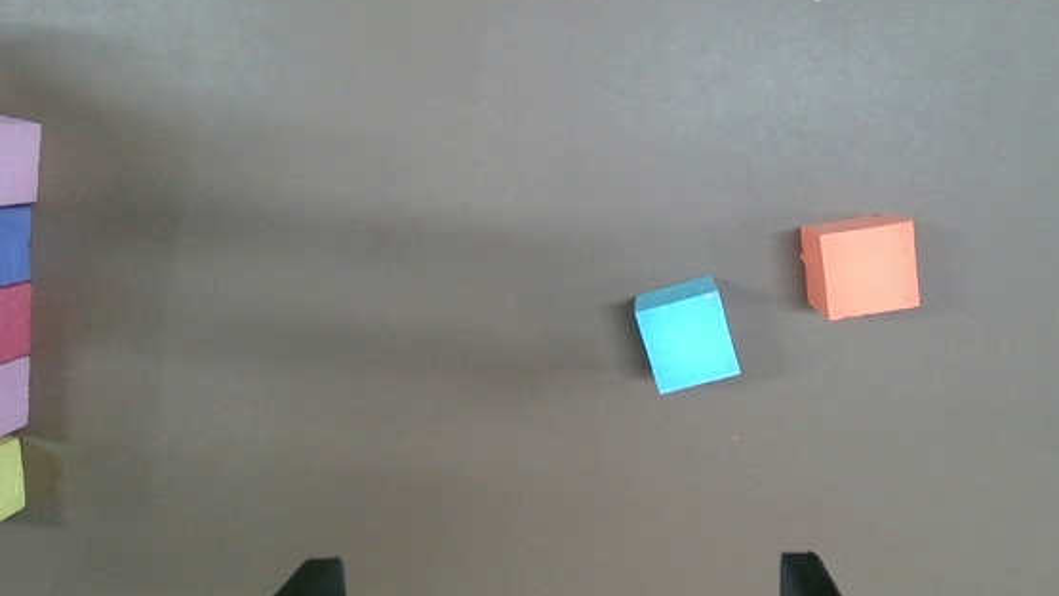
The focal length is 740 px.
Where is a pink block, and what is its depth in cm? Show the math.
Position in the image: (19, 136)
Opposite edges: (20, 120), (20, 202)
Span in the image = 202 - 120 = 82 px
True span ≈ 6.0 cm
Distance = focal length · true span / span in the image = 740 · 6.0 / 82 = 54.1 cm
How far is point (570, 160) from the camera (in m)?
0.534
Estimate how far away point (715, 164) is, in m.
0.530
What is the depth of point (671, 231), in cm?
54.1
